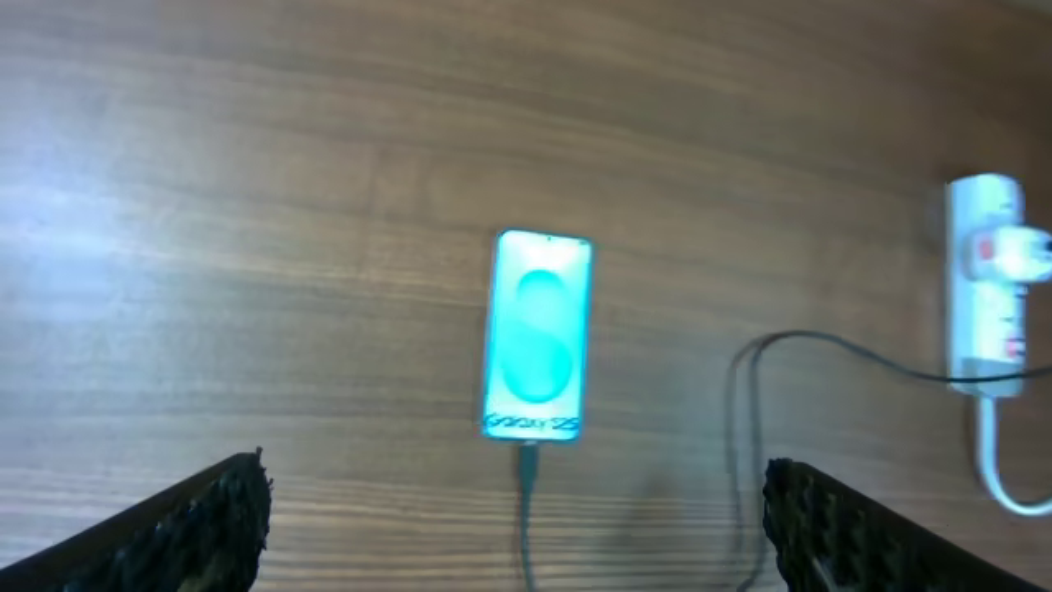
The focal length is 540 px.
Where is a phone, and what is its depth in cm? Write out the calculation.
Location: (543, 262)
Edge pixels: (530, 440), (542, 233)
Size in pixels = sqrt((542 - 530)^2 + (440 - 233)^2) = 207 px
Actual size: about 14.6 cm
Depth = focal length * actual size / size in pixels = 540 * 14.6 / 207 = 38.1 cm
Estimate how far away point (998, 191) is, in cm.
49.0
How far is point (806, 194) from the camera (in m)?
0.463
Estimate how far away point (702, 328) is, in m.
0.422
